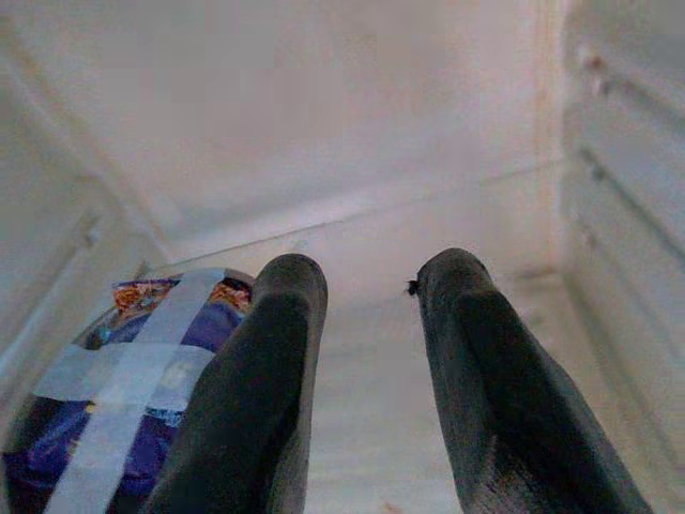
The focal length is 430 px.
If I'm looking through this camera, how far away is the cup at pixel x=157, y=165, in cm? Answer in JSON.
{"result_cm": null}
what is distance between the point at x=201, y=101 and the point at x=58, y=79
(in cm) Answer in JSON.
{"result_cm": 9}
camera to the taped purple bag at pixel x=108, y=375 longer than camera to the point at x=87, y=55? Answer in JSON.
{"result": false}
